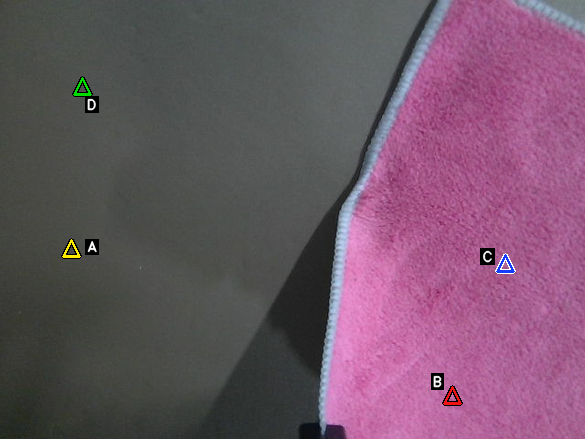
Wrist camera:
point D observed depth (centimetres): 21.0
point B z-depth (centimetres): 21.1
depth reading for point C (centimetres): 20.5
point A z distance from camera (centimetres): 21.5
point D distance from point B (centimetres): 23.9
